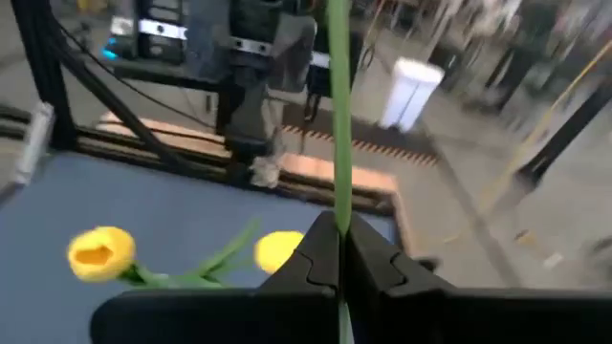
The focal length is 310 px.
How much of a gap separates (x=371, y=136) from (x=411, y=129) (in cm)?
76.0

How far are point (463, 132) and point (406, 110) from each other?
128.2 centimetres

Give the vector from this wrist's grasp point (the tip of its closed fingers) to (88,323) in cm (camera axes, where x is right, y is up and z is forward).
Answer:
(-31.3, -18.3, 30.6)

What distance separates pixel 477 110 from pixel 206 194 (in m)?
5.345

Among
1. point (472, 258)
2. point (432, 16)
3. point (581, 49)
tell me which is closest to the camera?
point (472, 258)

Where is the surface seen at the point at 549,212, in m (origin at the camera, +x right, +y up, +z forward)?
(2.411, -0.380, 3.092)

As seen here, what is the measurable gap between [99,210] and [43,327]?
20.9 centimetres

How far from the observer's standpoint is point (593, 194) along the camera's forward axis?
3.672 metres

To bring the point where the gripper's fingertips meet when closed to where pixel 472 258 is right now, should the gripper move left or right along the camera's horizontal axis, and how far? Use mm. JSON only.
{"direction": "right", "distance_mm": 1158}

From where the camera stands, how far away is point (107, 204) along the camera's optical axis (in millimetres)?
572

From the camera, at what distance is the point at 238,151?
632 mm

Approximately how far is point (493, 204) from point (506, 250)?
65.0 cm

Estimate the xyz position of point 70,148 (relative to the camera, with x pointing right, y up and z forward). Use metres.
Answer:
(-0.508, 0.056, 0.647)

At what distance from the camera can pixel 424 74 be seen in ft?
10.785

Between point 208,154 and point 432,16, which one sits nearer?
point 208,154

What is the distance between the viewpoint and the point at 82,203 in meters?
0.558

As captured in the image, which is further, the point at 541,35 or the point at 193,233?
the point at 541,35

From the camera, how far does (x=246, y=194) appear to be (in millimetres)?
698

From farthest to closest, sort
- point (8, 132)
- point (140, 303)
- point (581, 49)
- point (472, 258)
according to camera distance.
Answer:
point (581, 49) → point (472, 258) → point (8, 132) → point (140, 303)

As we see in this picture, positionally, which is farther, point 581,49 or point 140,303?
point 581,49

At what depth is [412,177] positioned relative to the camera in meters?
2.889

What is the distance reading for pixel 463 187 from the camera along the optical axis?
3.022 m

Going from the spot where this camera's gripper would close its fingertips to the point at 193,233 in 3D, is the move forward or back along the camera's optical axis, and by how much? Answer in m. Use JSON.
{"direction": "forward", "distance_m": 0.468}

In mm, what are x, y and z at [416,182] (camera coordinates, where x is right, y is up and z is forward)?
(970, -73, 2835)

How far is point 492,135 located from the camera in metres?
4.453

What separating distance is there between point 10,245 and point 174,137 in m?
0.361

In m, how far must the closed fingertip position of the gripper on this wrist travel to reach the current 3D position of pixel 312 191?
0.644
